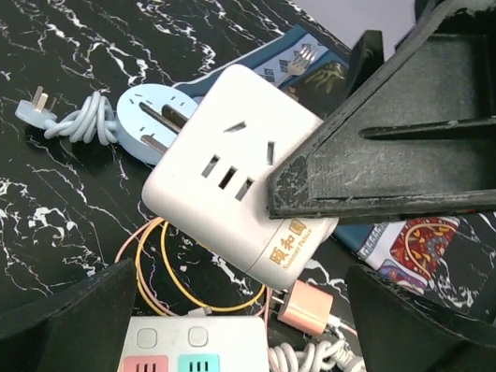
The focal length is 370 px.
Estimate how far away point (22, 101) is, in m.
0.374
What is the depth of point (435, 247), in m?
0.450
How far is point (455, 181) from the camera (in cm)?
11.2
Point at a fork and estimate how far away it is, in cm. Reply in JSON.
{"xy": [299, 64], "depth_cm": 57.2}
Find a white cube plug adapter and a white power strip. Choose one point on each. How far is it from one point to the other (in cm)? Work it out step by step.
White cube plug adapter: pixel (206, 186), depth ≈ 11.1 cm
White power strip: pixel (189, 366), depth ≈ 29.4 cm
Offset in the image plane ≈ 13.0 cm
Depth offset = 29.4 - 11.1 = 18.3 cm
Distance = √(offset in the image plane² + depth offset²) = √(13.0² + 18.3²) = 22.4 cm
